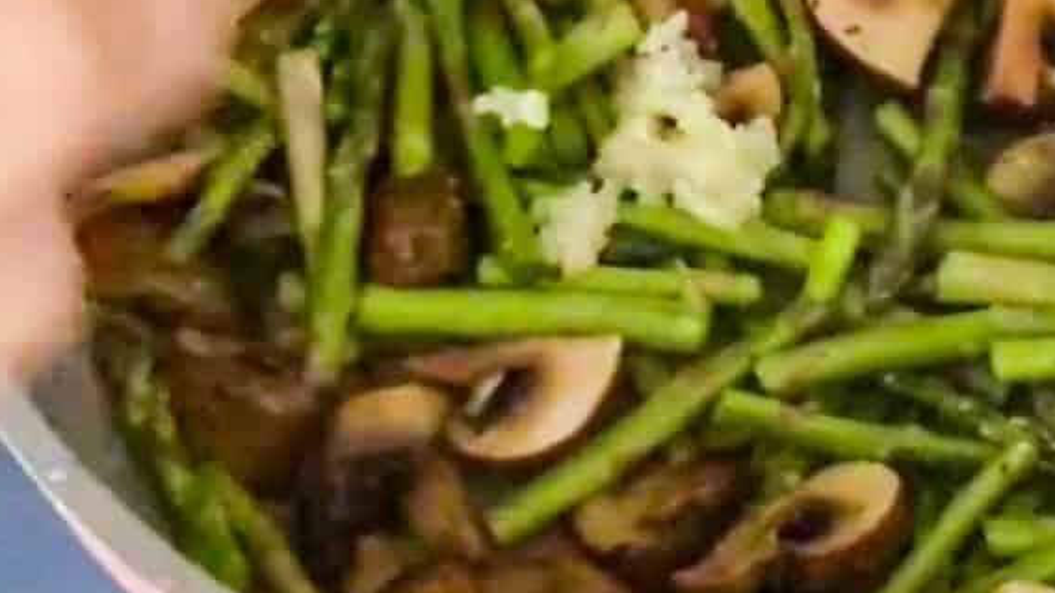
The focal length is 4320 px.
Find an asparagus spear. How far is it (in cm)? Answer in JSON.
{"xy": [348, 205], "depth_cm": 74.2}
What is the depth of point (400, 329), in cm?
73.4
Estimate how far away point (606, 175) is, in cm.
75.5
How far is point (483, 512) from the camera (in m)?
0.713
